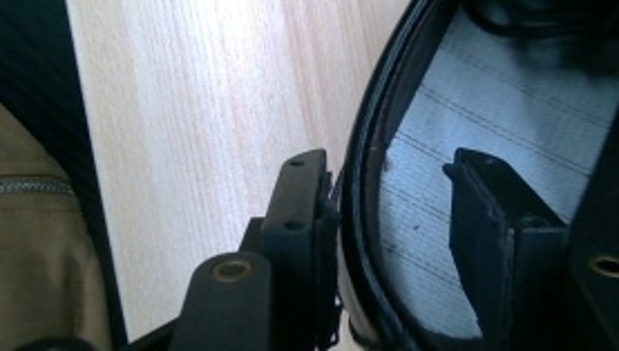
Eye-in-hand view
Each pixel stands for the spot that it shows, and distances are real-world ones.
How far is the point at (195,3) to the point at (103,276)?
~0.152 meters
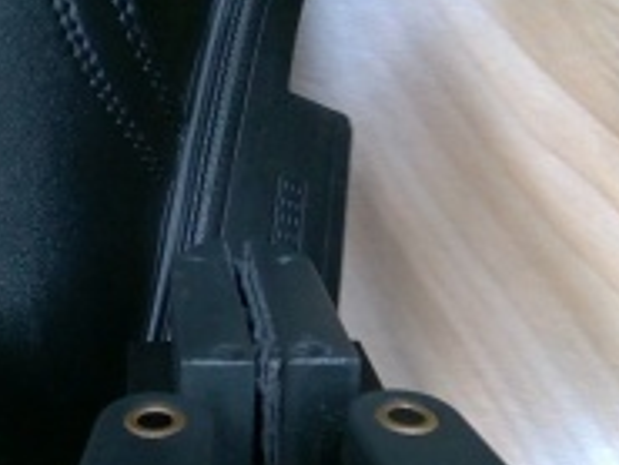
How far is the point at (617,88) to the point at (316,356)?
~0.167 meters
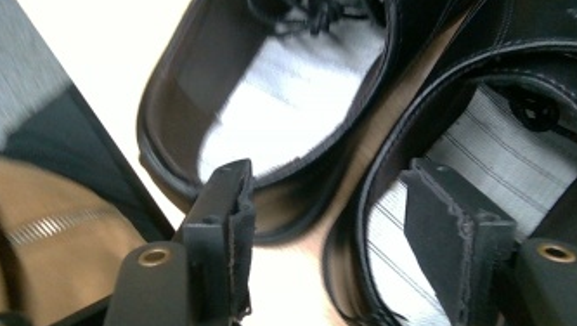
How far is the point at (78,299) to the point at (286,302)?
~0.133 meters
